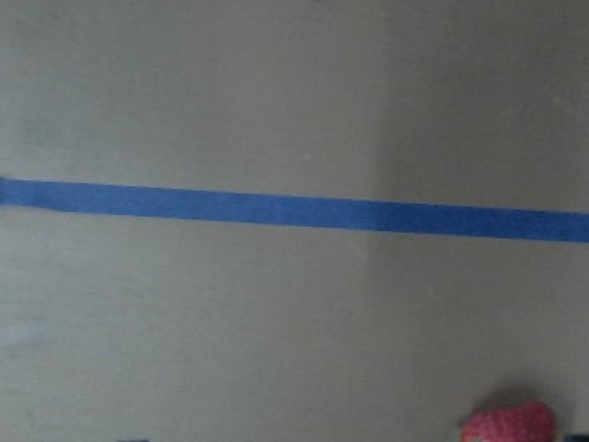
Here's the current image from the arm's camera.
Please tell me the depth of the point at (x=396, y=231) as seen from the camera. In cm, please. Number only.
21.8
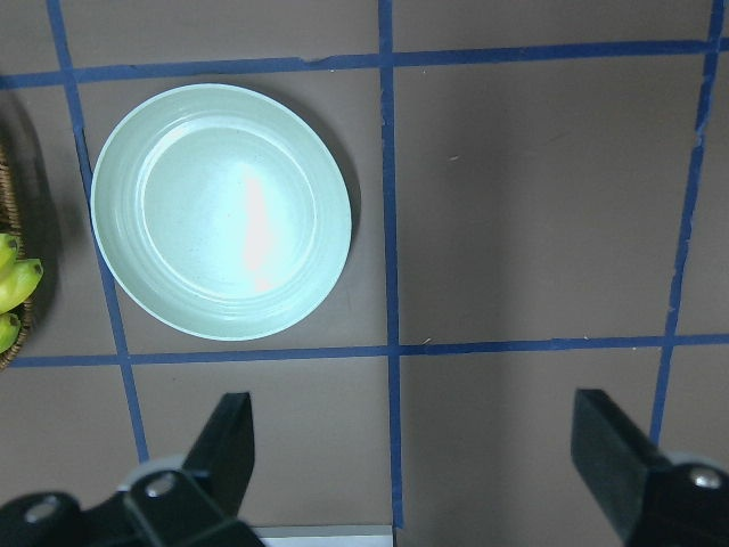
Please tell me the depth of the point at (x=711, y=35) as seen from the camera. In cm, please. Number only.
38.6
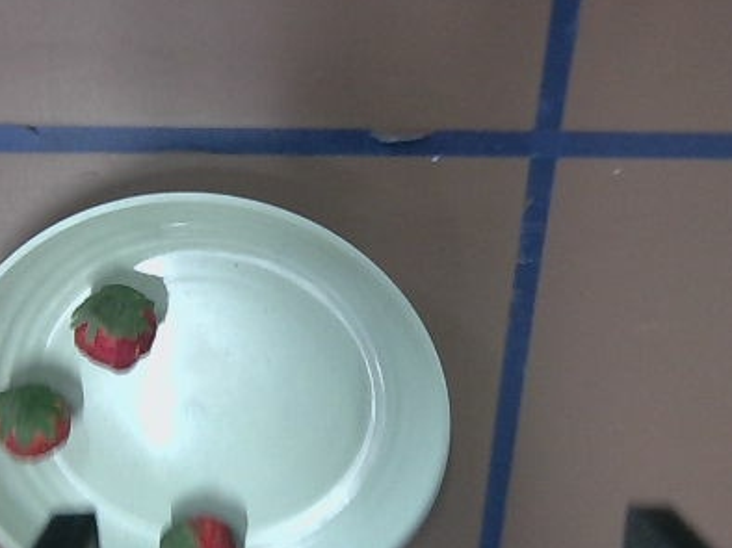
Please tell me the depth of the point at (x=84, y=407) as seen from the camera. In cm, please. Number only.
34.9
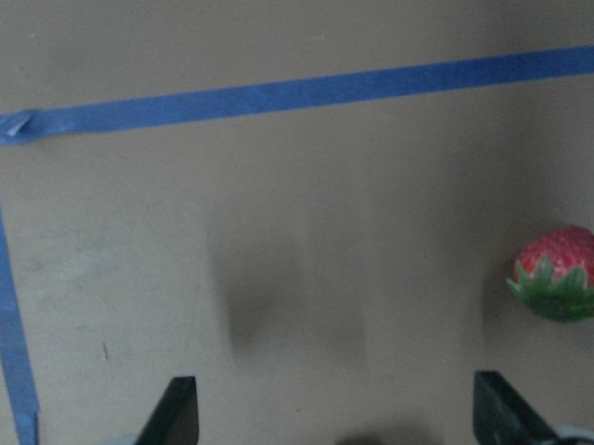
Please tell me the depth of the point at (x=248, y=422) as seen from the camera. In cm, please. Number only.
17.4
